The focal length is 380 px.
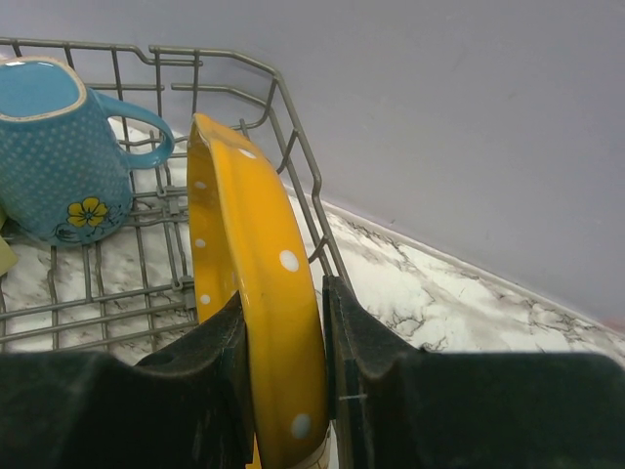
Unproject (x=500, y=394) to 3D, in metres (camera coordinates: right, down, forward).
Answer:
(0.015, 0.013, 0.031)

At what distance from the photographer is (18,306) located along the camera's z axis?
0.831 feet

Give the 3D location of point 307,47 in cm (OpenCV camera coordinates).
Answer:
(-0.6, -14.3, 28.7)

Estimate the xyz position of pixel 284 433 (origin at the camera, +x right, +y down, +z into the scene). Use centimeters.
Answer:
(-0.8, 5.2, 10.0)

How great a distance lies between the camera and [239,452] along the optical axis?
0.084 m

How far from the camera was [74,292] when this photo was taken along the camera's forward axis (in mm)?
268

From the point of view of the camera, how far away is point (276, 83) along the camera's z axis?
0.310 m

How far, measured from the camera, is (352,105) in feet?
1.023

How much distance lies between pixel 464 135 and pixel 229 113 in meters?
0.201

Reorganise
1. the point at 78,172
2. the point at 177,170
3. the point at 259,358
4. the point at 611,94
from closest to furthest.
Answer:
the point at 259,358 < the point at 78,172 < the point at 611,94 < the point at 177,170

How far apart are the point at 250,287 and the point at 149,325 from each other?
206mm

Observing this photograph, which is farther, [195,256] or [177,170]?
[177,170]

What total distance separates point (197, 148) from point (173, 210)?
0.131 metres

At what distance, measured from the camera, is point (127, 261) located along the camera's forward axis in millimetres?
291

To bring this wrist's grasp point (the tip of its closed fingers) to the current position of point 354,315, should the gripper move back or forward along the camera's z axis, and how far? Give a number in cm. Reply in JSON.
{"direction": "back", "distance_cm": 4.7}

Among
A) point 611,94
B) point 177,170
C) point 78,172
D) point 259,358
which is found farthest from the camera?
point 177,170

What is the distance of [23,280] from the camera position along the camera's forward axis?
10.33 inches

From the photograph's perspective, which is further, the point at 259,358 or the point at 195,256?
the point at 195,256

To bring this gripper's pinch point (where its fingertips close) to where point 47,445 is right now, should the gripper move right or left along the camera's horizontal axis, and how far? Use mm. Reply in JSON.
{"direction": "left", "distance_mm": 16}

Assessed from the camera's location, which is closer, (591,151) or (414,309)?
(591,151)

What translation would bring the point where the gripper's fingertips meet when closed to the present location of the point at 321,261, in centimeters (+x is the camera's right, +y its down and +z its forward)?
(1.0, -0.3, 12.2)

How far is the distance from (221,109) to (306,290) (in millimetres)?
278

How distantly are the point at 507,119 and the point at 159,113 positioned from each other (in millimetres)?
286

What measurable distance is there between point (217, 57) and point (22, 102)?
15.1cm

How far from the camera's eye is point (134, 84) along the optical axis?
314 millimetres

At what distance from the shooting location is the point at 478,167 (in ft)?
1.057

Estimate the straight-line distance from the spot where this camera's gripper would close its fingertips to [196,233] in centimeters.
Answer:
13.2
